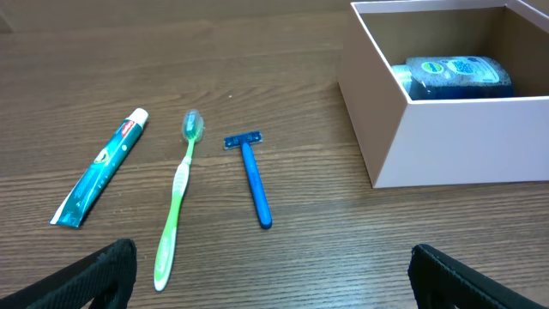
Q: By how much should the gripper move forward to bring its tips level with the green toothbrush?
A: 5.3 inches
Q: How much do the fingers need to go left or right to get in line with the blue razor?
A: Left by 0.9 inches
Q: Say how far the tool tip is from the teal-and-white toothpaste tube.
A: 9.8 inches
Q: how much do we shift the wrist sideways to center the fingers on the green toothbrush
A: Left by 3.5 inches
